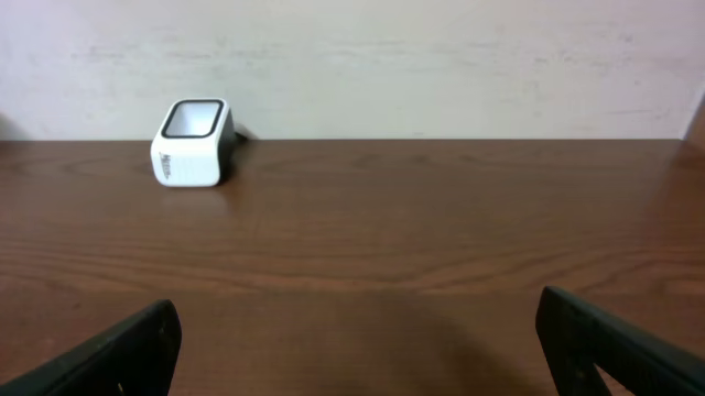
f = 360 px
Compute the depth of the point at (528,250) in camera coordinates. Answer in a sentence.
From the lens, the point at (528,250) is about 36.5 cm away.
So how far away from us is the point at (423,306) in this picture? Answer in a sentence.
The range from the camera to the point at (423,306) is 30.5 cm.
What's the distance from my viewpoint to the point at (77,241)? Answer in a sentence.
The point at (77,241) lies at roughly 38.3 cm from the camera.
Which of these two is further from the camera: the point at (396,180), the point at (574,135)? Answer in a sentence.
Looking at the point at (396,180) and the point at (574,135), the one further back is the point at (574,135).
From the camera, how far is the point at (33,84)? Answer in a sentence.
The point at (33,84) has a depth from the camera of 55.7 cm.
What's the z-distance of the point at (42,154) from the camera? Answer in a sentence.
Measured from the camera, the point at (42,154) is 56.9 cm away.
